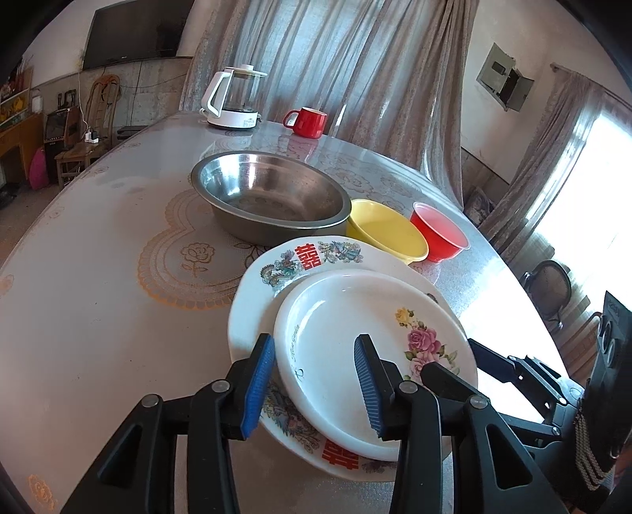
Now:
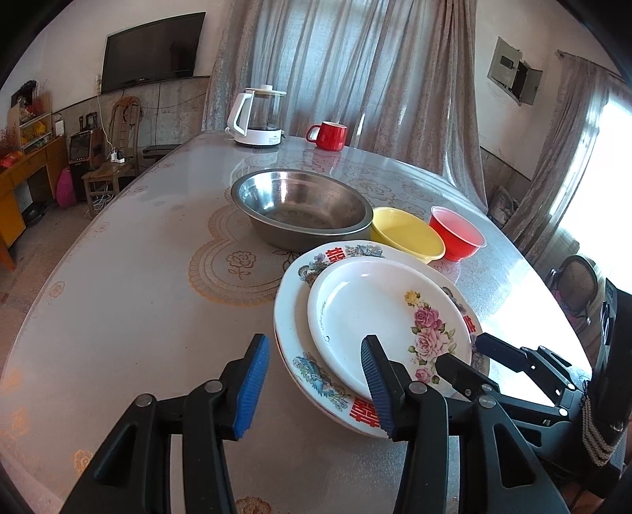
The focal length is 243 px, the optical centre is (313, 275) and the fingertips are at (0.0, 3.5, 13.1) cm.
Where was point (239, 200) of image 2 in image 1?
[200, 184]
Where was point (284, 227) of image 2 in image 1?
[249, 217]
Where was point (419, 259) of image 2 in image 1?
[401, 260]
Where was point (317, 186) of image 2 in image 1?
[289, 172]
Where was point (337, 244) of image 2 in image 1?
[309, 239]
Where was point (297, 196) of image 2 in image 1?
[266, 182]
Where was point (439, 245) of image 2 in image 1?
[422, 245]
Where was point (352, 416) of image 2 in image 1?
[325, 458]
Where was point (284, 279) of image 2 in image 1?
[245, 279]
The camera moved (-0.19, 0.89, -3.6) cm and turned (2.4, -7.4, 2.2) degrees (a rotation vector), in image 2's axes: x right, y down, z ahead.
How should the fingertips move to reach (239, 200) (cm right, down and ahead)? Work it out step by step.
Match in image 1: (200, 184)
Lens distortion: too large to triangulate
Depth ≈ 24.7 cm
Right of the camera ≈ -8.1 cm
Down from the camera ≈ -8.2 cm
From the fingertips = (right, down, depth) - fingertips = (-8.1, -8.2, 24.7) - (0.0, 3.5, 13.1) = (-8.1, -11.7, 11.6) cm
Would closing now pinch that exact spot? no
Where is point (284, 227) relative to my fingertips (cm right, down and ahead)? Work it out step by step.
Match in image 1: (249, 217)
Lens distortion: small
With the camera's turn undone = (249, 217) rotated by (-2.4, 7.4, -2.2) degrees = (280, 231)
Shift in x = 280 - 284 = -4 px, too small to triangulate
Depth ≈ 22.4 cm
Right of the camera = (x - centre x) × depth / focal length = (284 - 313) × 22.4 / 243 = -2.7 cm
Down from the camera = (y - centre y) × depth / focal length = (227 - 275) × 22.4 / 243 = -4.4 cm
From the fingertips = (right, down, depth) - fingertips = (-2.7, -4.4, 22.4) - (0.0, 3.5, 13.1) = (-2.7, -7.9, 9.3) cm
Would closing now pinch that exact spot? no
